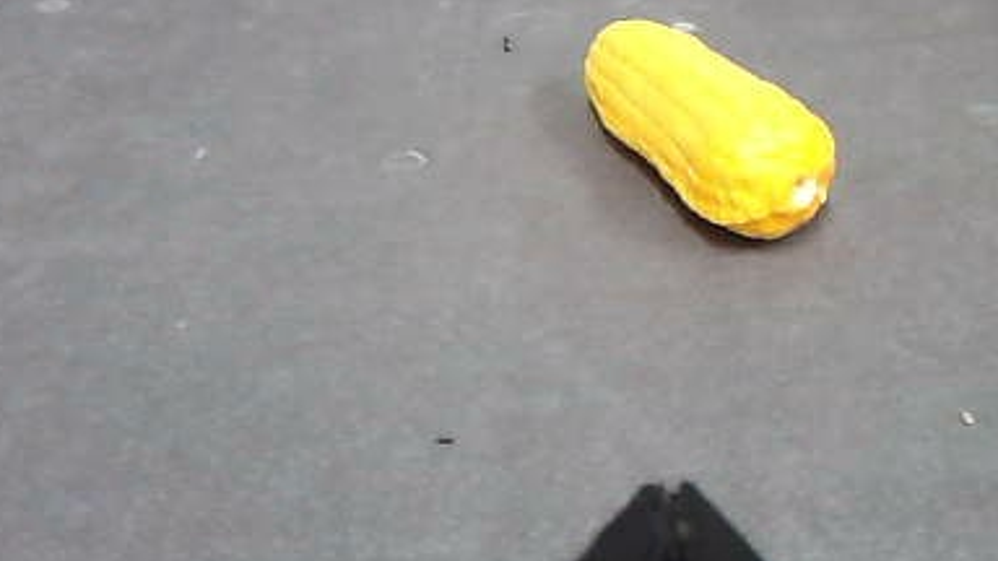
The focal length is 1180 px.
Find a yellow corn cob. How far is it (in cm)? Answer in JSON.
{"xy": [742, 151], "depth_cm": 34.9}
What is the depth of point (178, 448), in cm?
29.9
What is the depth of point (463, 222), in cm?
38.3
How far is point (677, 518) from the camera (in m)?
0.119
